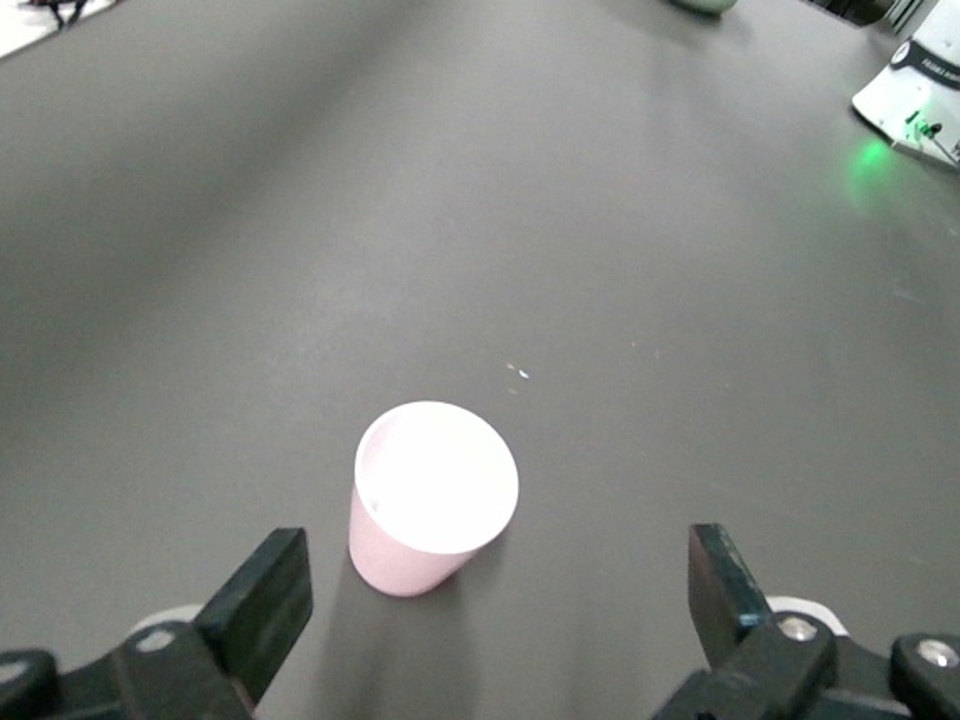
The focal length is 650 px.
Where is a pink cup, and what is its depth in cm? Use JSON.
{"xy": [432, 495], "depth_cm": 34.3}
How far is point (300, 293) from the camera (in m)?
0.440
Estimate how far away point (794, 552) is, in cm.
45.0
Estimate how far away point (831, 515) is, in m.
0.487
